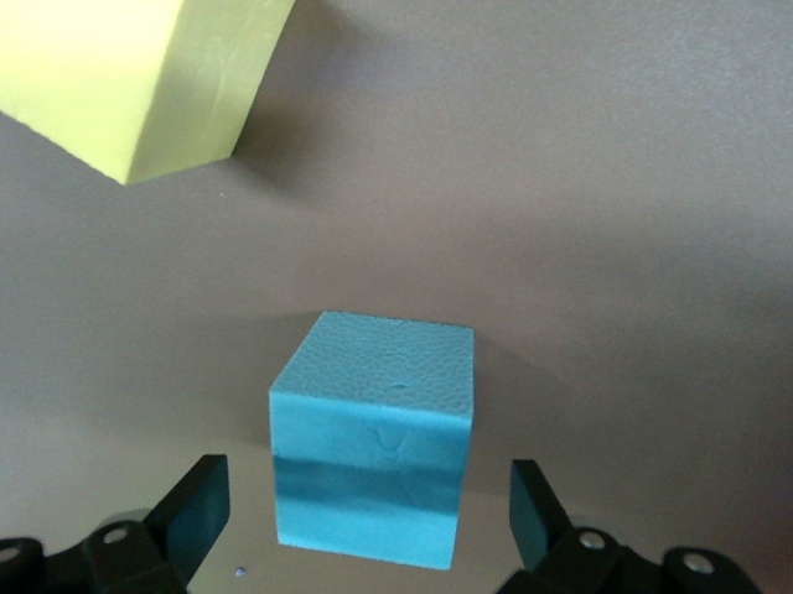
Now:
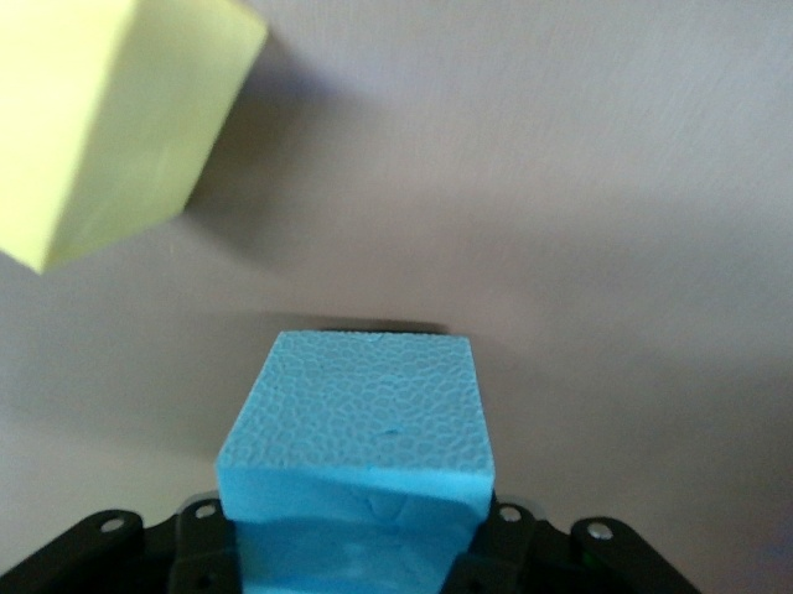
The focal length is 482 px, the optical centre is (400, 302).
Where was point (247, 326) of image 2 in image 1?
[290, 262]
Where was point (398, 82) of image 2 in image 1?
[421, 19]
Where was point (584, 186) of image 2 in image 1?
[595, 104]
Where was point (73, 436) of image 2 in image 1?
[134, 382]
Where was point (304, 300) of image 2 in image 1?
[342, 233]
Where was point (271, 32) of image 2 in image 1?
out of view
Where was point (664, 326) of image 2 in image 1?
[679, 236]
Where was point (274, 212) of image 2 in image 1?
[313, 150]
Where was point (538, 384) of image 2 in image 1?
[562, 302]
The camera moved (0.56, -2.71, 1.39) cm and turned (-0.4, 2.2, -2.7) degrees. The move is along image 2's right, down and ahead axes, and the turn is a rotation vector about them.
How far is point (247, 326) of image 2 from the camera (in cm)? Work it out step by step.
Match in image 1: (290, 262)
Lens distortion: small
Without the rotation = (290, 262) rotated by (0.4, -2.2, 2.7) degrees = (272, 253)
Shift in y = 253 - 326 = -73 px
Pixels from centre = 253 - 302 = -49 px
Depth = (focal length * move down - pixels from centre * move ahead) / shift = (482 * (-2.71) - (-49) * 1.39) / (-73) = (-1306.22 - (-68.11)) / (-73) = -1238.11 / (-73) = 17.0 cm
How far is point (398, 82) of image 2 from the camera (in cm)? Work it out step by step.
Match in image 1: (421, 19)
Lens distortion: small
Without the rotation = (421, 19) rotated by (0.4, -2.2, 2.7) degrees = (416, 16)
Shift in y = 16 - 82 = -66 px
Pixels from centre = 16 - 302 = -286 px
Depth = (focal length * move down - pixels from centre * move ahead) / shift = (482 * (-2.71) - (-286) * 1.39) / (-66) = (-1306.22 - (-397.54)) / (-66) = -908.68 / (-66) = 13.8 cm
